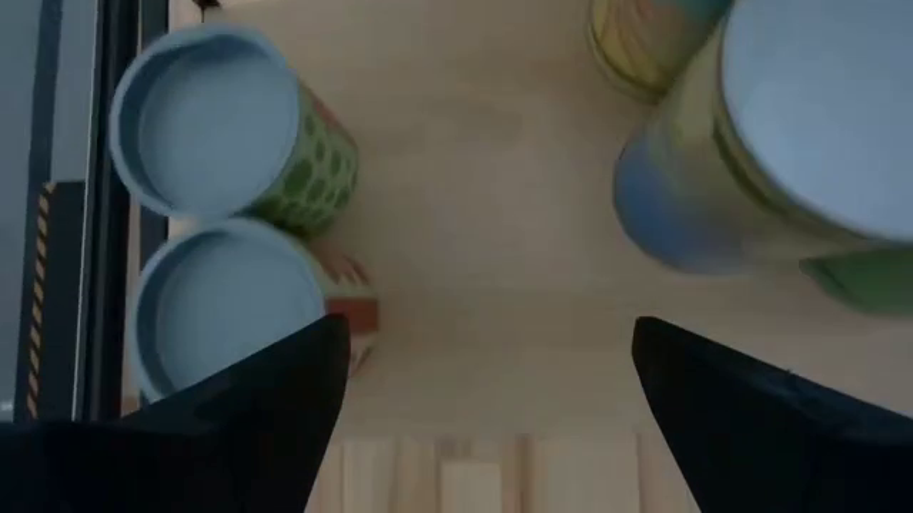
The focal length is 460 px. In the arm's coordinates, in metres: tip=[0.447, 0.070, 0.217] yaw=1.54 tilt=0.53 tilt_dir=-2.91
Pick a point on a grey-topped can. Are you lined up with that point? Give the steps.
Grey-topped can: at (230, 143)
Where the gripper would land: (514, 340)
Gap right in the picture ≈ -0.086 m
Gap up in the picture ≈ 0.062 m
Picture right, in the arm's axes = (cos(yaw), sin(yaw)) = (cos(1.54), sin(1.54)) = (0.031, 1.000)
Picture up, in the arm's axes = (-sin(yaw), cos(yaw)) = (-1.000, 0.031)
Move = gap right × picture right + gap up × picture up = -0.086 × (0.031, 1.000) + 0.062 × (-1.000, 0.031) = (-0.065, -0.084) m
Target = tip + move = (0.447, 0.070) + (-0.065, -0.084) = (0.382, -0.014) m
Length of the move = √((-0.065)² + (-0.084)²) = 0.106 m
Lined up (within 0.02 m)? 0.106 ≥ 0.02, so no
